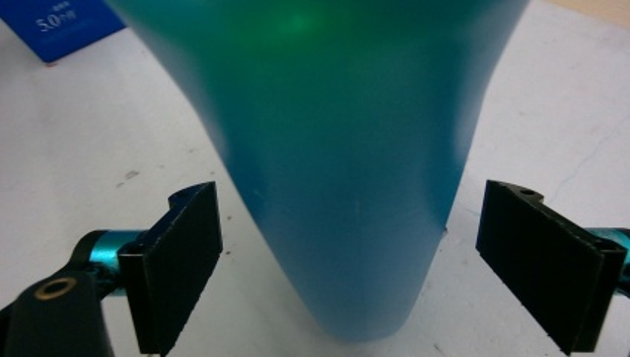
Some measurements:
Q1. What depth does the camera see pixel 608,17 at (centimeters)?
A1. Approx. 27 cm.

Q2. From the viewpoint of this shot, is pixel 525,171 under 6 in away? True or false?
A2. False.

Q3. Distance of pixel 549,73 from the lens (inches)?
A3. Approx. 9 in.

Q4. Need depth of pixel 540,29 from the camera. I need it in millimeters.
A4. Approx. 247 mm.

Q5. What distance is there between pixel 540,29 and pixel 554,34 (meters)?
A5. Approx. 0.01 m.

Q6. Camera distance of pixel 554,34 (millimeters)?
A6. Approx. 241 mm.

